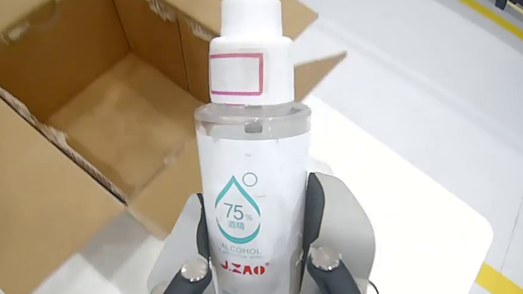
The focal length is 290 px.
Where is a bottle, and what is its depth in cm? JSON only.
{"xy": [251, 130], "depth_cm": 8.4}
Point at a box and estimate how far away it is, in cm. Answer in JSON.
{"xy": [63, 118], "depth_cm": 46.5}
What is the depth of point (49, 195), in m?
0.264
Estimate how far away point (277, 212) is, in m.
0.097
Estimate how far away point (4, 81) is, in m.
0.382
